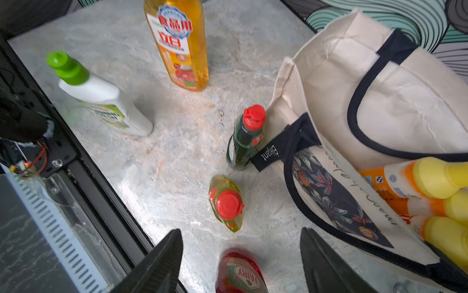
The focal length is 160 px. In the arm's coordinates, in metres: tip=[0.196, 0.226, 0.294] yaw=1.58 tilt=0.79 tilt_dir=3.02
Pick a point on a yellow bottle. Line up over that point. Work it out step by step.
Yellow bottle: at (174, 17)
Going straight down, the gripper lands at: (227, 222)
Gap right in the image ~ -0.093 m
Gap up in the image ~ 0.272 m
Image right, in the arm's axes = (cos(yaw), sin(yaw)) = (cos(1.58), sin(1.58)) = (-0.009, 1.000)
Image up, in the arm's axes = (-sin(yaw), cos(yaw)) = (-1.000, -0.009)
Move = gap right * image right + gap up * image up = -0.093 * (-0.009, 1.000) + 0.272 * (-1.000, -0.009) = (-0.271, -0.095) m
New position = tip + move = (0.196, 0.226) + (-0.271, -0.095) = (-0.075, 0.131) m
Distance to move = sqrt((-0.271)**2 + (-0.095)**2) = 0.287 m
Lined up before the move (within 0.02 m)? 0.287 >= 0.02, so no
